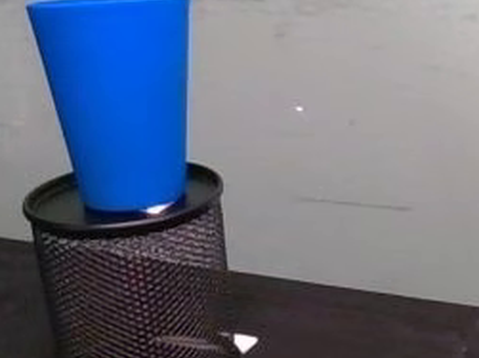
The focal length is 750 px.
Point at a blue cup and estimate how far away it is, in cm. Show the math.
Position in the image: (115, 50)
Endpoints: (54, 101), (186, 101)
Apparent size = 186 - 54 = 132 px
Real size ≈ 5.1 cm
Depth = focal length × real size / apparent size = 750 × 5.1 / 132 = 29.0 cm
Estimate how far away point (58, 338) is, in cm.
32.5
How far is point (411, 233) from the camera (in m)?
0.722
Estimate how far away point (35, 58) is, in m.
0.835
